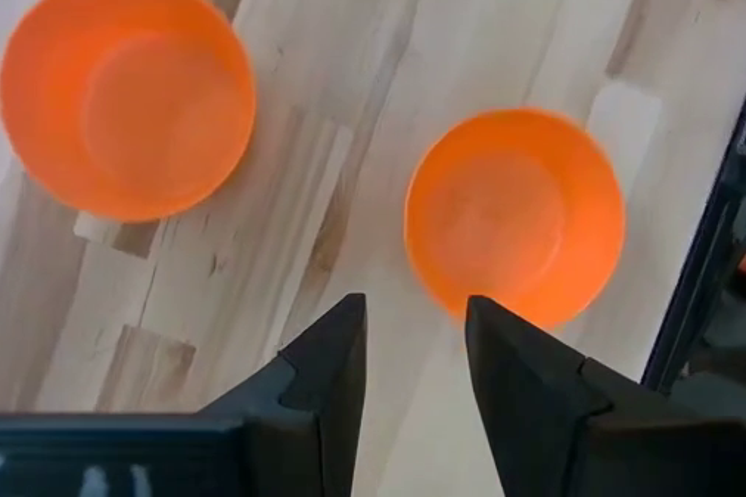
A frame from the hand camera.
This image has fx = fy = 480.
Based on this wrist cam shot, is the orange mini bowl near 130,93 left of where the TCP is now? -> Yep
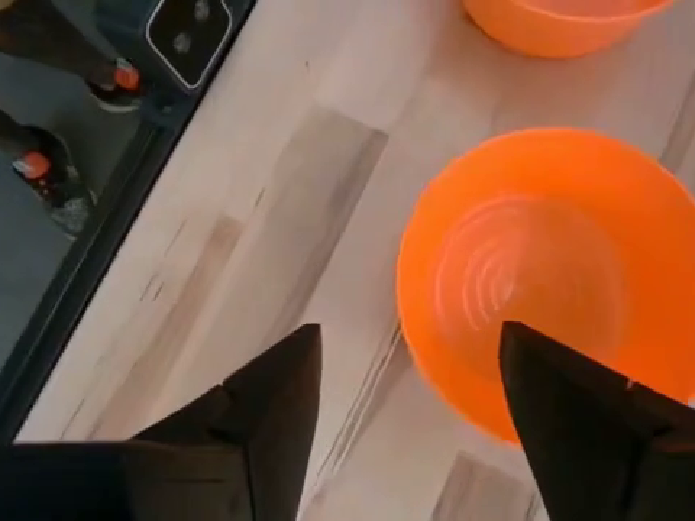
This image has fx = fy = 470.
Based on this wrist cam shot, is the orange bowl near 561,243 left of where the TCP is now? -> Nope
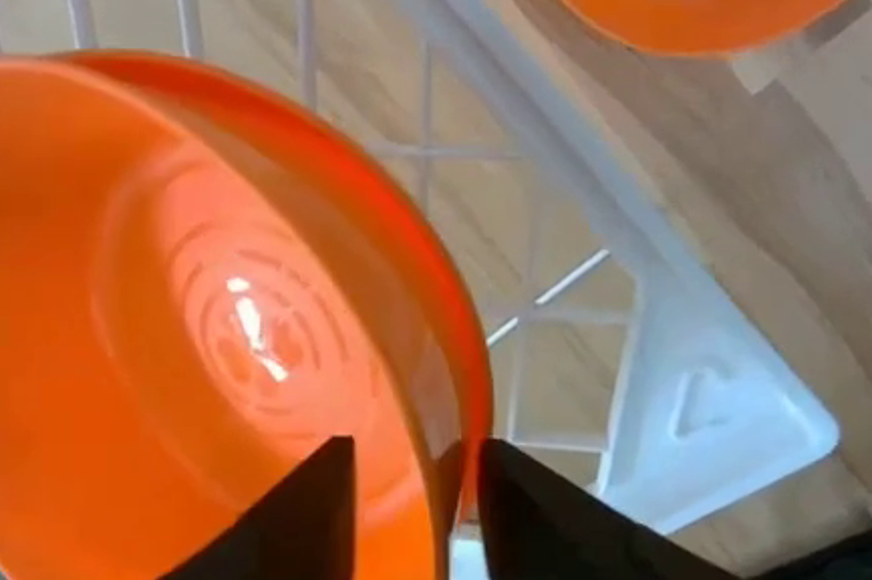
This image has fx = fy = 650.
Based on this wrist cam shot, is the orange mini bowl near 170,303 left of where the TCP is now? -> Yep
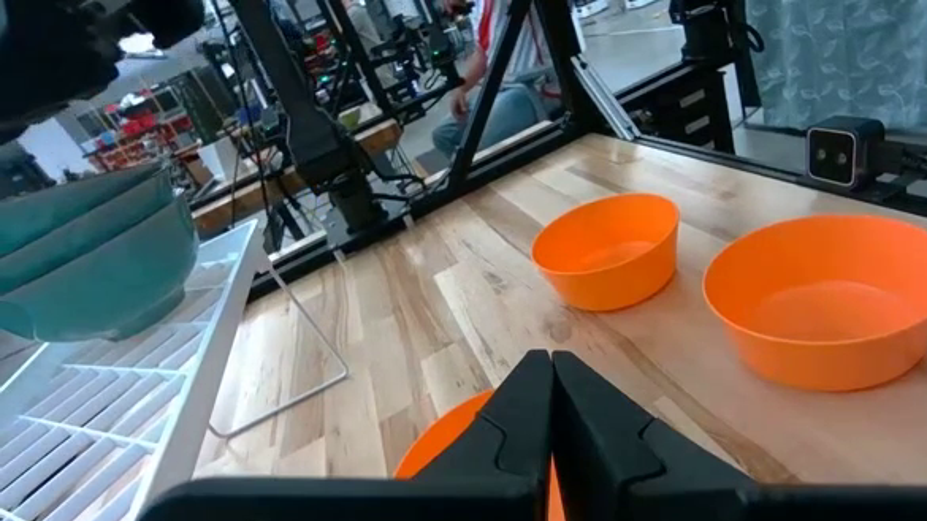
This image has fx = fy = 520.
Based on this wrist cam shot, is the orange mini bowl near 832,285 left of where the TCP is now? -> Nope
